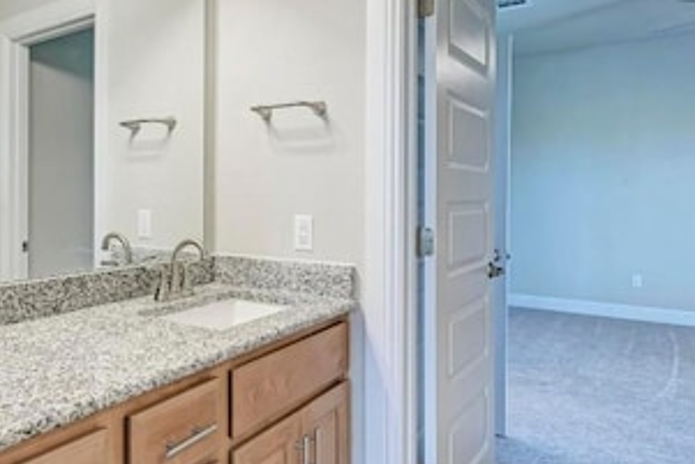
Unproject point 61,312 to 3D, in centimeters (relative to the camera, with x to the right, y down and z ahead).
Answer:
(-77, 22, 147)

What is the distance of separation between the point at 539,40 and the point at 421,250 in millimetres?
4633

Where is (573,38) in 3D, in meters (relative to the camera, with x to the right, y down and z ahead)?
(1.95, -1.77, 5.77)

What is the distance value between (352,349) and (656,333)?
447cm

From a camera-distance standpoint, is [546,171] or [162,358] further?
[546,171]

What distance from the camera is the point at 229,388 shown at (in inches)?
50.8

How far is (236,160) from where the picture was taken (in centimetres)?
197

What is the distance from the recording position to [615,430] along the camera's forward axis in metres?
3.33

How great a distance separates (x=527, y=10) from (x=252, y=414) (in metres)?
4.29

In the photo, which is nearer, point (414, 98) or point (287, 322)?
point (287, 322)

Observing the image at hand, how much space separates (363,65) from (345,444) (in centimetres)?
110

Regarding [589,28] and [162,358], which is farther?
[589,28]

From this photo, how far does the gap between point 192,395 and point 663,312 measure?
5.75 metres

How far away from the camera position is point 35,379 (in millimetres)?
977

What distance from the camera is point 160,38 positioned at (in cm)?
184

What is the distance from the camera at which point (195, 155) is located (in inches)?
76.1

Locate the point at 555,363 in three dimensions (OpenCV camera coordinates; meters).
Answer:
(1.33, 0.87, 4.49)

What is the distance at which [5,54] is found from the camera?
53.3 inches

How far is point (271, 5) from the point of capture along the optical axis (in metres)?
1.88

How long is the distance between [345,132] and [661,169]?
16.5ft

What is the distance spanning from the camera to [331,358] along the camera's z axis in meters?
1.69

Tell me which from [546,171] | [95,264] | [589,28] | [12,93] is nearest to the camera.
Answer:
[12,93]

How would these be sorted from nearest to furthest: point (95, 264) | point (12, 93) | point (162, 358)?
point (162, 358)
point (12, 93)
point (95, 264)
